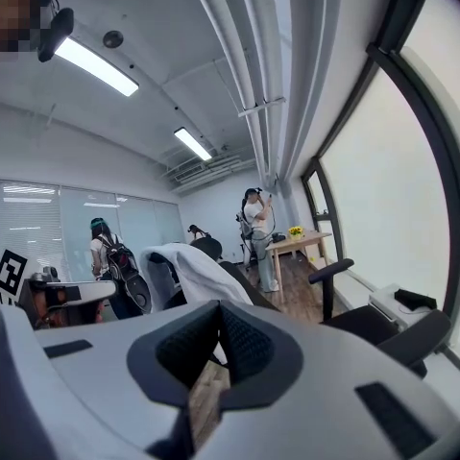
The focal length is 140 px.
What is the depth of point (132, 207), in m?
2.916
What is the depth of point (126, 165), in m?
2.878
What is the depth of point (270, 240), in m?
2.096
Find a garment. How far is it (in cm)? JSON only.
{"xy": [259, 238], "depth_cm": 207.6}
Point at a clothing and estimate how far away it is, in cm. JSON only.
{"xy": [251, 209], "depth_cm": 208.2}
